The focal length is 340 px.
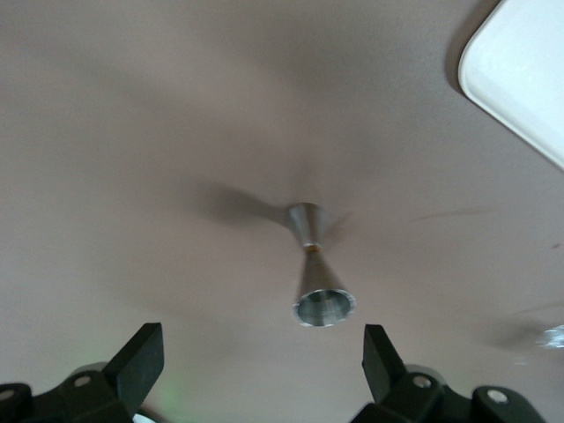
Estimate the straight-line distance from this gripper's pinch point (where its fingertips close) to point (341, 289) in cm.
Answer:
11.5

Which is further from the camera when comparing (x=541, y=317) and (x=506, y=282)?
(x=541, y=317)

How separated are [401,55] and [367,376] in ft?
0.77

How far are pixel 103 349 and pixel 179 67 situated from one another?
0.38 m

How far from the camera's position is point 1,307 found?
1.248 feet

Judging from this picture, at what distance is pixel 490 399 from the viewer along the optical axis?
9.5cm

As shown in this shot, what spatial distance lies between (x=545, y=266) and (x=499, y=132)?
0.24 meters

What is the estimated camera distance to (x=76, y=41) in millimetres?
236

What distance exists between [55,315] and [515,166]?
0.53 meters

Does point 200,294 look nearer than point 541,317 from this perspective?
Yes

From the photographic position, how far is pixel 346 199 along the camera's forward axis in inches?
13.59

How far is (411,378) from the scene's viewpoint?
0.11 m

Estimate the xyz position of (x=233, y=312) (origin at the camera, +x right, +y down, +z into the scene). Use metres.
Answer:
(-0.064, 0.123, 0.432)

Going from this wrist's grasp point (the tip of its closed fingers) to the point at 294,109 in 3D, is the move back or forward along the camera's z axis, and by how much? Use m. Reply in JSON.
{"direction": "forward", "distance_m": 0.118}

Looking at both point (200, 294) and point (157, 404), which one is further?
point (157, 404)

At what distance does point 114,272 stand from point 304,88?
276mm

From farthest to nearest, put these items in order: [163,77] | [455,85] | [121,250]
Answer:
1. [121,250]
2. [455,85]
3. [163,77]

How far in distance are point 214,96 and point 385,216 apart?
0.21 meters

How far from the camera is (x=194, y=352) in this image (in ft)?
1.57

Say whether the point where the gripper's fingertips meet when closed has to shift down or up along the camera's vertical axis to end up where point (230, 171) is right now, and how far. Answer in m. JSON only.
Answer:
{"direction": "up", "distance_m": 0.102}

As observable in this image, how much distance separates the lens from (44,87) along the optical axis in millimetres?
251

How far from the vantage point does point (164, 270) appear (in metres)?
0.38

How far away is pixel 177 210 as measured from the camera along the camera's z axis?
329mm

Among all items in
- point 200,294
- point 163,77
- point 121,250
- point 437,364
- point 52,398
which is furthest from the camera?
point 437,364

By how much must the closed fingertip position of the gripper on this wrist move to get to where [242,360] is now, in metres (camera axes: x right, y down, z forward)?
(-0.052, 0.153, 0.338)

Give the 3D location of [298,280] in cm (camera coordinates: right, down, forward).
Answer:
(1.6, 7.8, 41.0)

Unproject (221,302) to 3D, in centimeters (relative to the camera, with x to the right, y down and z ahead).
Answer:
(-7.7, 10.7, 41.9)
